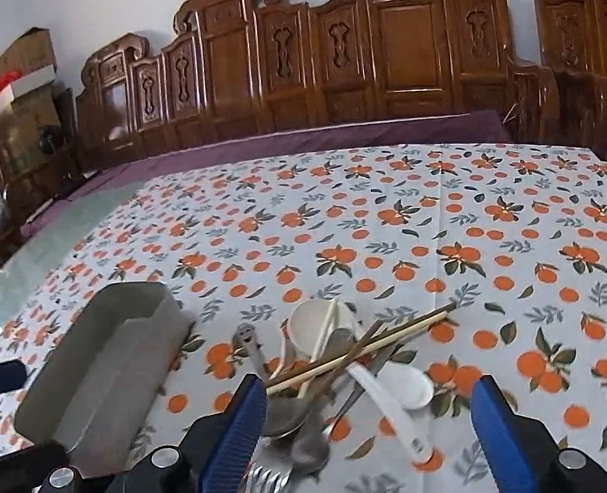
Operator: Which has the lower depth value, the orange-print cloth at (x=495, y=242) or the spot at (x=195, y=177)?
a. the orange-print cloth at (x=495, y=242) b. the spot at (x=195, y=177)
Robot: a. the orange-print cloth at (x=495, y=242)
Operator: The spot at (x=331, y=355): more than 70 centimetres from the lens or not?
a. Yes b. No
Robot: b. No
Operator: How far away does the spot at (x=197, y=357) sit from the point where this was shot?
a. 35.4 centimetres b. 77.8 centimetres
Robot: a. 35.4 centimetres
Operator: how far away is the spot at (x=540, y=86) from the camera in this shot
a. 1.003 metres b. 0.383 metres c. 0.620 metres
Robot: c. 0.620 metres
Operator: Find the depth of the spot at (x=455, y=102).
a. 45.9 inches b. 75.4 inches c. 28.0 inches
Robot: a. 45.9 inches
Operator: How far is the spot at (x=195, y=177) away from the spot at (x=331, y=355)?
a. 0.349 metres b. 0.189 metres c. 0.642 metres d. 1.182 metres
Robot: c. 0.642 metres
